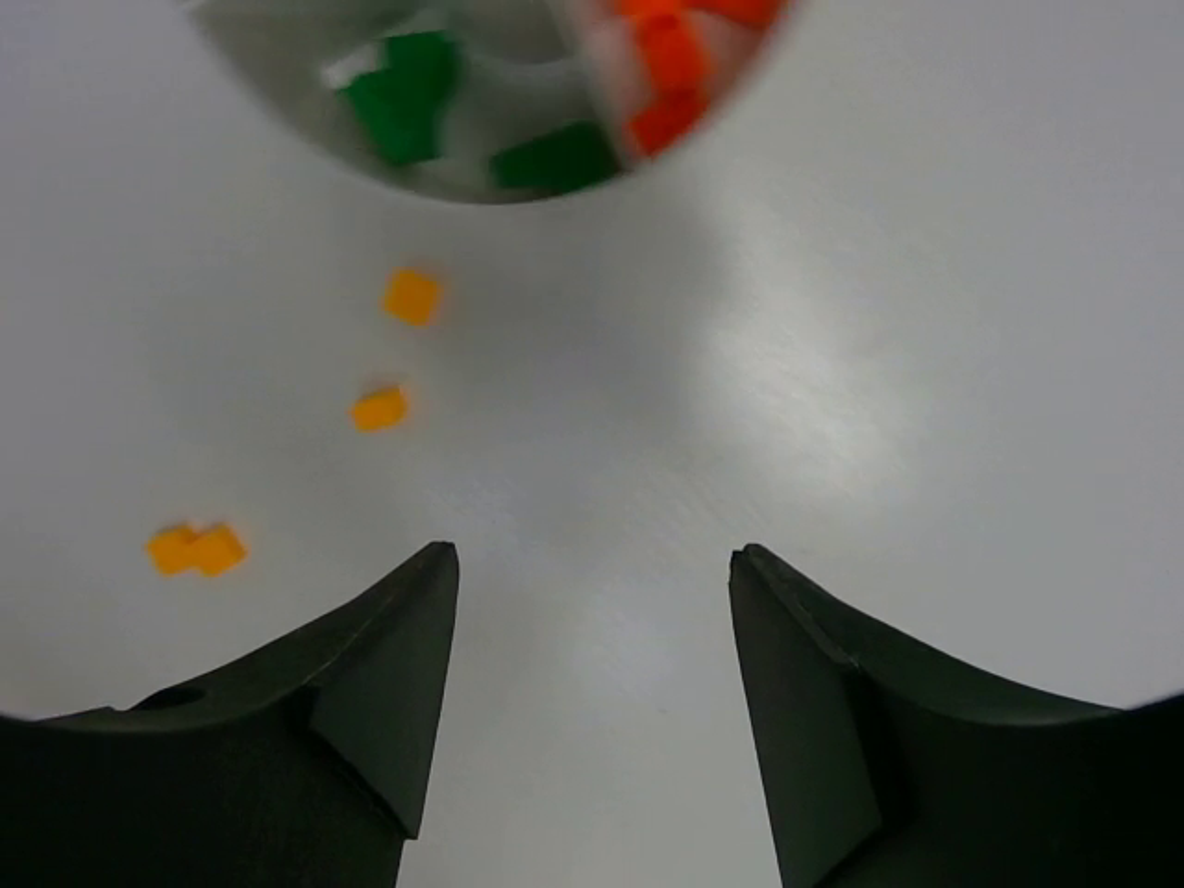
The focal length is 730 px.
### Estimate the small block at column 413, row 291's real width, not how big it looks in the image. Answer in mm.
18 mm

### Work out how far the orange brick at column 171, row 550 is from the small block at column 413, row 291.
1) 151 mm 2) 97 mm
1) 151 mm

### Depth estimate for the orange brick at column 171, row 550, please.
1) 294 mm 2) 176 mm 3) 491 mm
1) 294 mm

